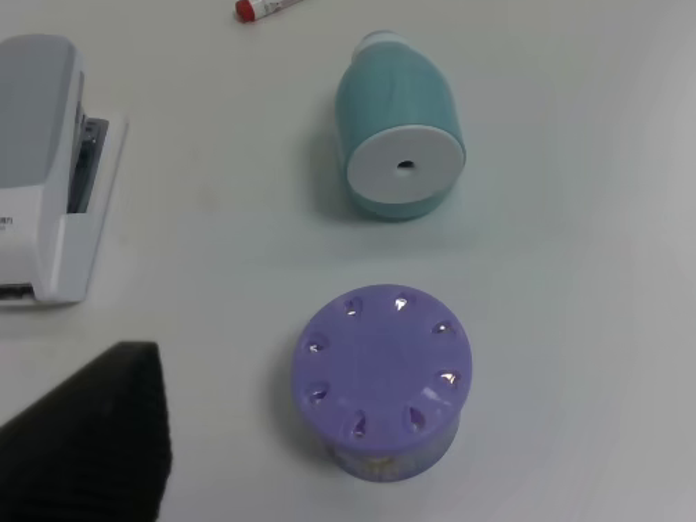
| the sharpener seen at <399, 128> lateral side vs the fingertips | left |
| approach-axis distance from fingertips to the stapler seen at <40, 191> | 27.0 centimetres |
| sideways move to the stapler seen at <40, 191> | left 19.2 centimetres |
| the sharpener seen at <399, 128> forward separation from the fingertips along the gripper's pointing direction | 26.9 centimetres |
